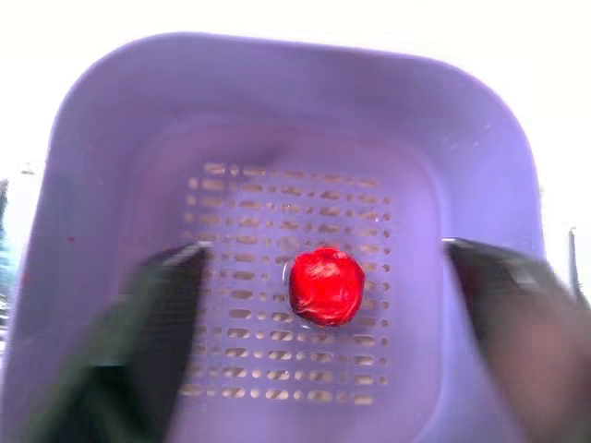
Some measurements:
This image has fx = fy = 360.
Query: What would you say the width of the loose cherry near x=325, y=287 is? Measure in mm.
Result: about 31 millimetres
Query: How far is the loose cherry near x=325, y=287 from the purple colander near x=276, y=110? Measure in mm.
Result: about 76 millimetres
